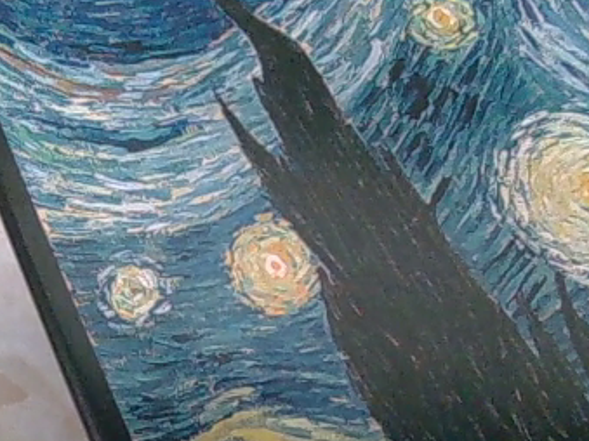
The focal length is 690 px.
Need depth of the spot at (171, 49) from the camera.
Its depth is about 11.5 cm.

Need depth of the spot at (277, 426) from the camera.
Its depth is about 9.1 cm.

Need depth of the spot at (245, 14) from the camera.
Its depth is about 11.8 cm.

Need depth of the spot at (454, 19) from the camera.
Its depth is about 12.1 cm.

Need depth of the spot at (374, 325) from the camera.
Its depth is about 9.8 cm.

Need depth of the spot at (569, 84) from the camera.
Its depth is about 11.8 cm.

